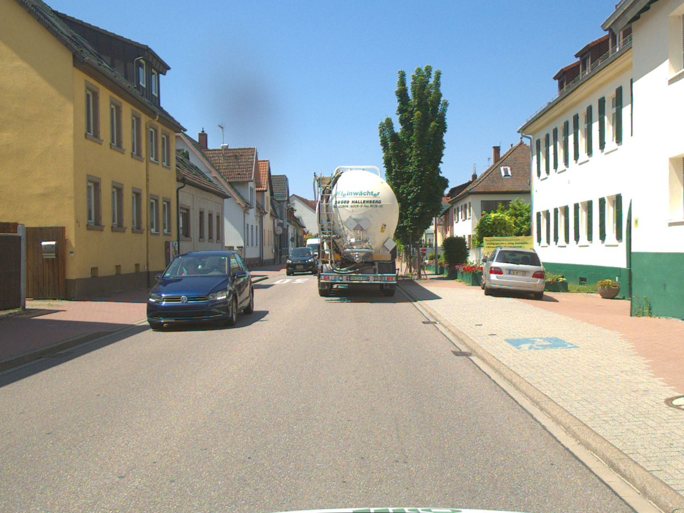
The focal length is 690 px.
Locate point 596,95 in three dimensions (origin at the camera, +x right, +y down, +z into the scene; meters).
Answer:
(10.00, -6.04, 26.76)

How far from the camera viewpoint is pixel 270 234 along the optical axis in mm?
65292

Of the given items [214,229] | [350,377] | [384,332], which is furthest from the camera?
[214,229]

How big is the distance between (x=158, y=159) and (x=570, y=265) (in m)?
18.3

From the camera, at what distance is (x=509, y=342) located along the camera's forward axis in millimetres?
11109

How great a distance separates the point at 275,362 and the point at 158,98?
78.0 feet

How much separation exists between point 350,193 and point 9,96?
406 inches

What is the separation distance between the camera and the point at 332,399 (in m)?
7.23

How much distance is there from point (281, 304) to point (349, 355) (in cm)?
970

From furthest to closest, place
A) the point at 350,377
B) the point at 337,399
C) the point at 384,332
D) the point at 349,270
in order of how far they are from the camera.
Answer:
the point at 349,270, the point at 384,332, the point at 350,377, the point at 337,399

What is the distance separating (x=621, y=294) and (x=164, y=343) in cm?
1644

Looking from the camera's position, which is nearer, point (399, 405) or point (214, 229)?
point (399, 405)

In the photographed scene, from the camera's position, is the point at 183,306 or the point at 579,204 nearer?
the point at 183,306

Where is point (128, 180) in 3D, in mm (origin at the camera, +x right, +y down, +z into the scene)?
(-7742, -2623, 25368)

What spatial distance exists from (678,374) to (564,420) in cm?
231

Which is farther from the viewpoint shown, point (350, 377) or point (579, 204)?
point (579, 204)

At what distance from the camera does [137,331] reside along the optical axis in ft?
46.6

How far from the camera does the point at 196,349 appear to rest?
11.2m

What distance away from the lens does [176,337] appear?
1303 cm

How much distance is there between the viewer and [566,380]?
783 cm

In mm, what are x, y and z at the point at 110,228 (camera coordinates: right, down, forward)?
(-7745, -886, 23522)

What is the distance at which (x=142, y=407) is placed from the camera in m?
7.04

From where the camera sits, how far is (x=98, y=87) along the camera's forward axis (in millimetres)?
22507
